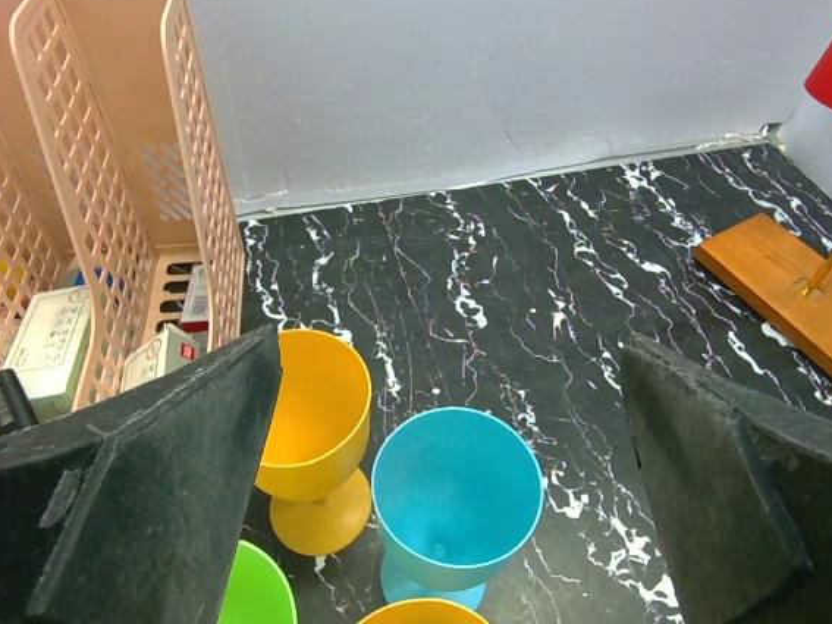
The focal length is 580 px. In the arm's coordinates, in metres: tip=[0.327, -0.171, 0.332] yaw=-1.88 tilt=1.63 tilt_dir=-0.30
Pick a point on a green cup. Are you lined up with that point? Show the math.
Green cup: at (257, 598)
Going straight down, the gripper lands at: (409, 556)
Offset right in the picture ≈ -0.069 m
Offset up in the picture ≈ -0.014 m
Picture right, in the arm's axes = (cos(yaw), sin(yaw)) = (cos(-1.88), sin(-1.88)) = (-0.304, -0.953)
Picture up, in the arm's axes = (-sin(yaw), cos(yaw)) = (0.953, -0.304)
Move = offset right × picture right + offset up × picture up = -0.069 × (-0.304, -0.953) + (-0.014) × (0.953, -0.304) = (0.008, 0.070) m
Goal = tip + move = (0.327, -0.171) + (0.008, 0.070) = (0.335, -0.101) m
Distance to move = √(0.008² + 0.070²) = 0.070 m
Lined up (within 0.02 m)? 0.070 ≥ 0.02, so no
